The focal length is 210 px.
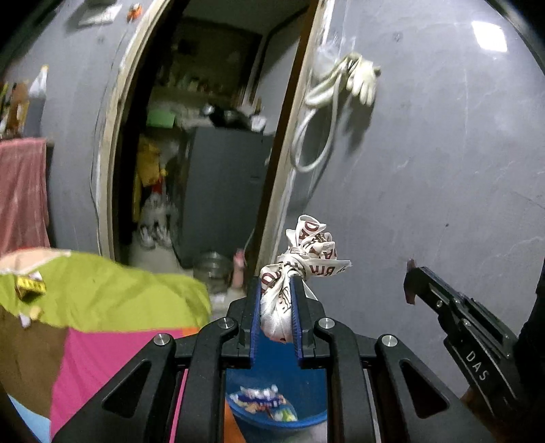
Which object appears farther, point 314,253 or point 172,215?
point 172,215

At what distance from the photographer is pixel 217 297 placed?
1039mm

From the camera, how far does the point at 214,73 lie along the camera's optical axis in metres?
1.510

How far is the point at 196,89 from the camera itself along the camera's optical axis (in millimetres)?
1515

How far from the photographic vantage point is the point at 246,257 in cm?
121.4

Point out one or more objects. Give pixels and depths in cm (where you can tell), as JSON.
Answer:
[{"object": "blue bin", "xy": [272, 419]}, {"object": "knotted white wrapper", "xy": [300, 269], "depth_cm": 12.6}, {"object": "grey wall", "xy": [442, 170], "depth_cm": 41.0}, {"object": "bed cover", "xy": [102, 292], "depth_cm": 23.2}]

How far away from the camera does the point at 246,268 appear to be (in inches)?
43.79

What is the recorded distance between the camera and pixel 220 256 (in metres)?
1.144

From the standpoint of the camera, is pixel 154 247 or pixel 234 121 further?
pixel 154 247

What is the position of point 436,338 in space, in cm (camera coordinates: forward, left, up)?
(38.5, -45.2, -30.1)

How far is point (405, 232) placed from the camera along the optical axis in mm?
523

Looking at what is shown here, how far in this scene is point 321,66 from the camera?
0.624m

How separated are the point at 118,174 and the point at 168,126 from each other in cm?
106.6

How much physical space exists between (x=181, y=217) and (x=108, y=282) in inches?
35.09

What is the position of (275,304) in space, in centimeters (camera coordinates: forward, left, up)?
(10.7, -0.1, -4.0)

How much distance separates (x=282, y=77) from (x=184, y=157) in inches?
34.76

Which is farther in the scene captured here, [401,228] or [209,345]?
[401,228]

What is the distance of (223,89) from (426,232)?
6.511 ft
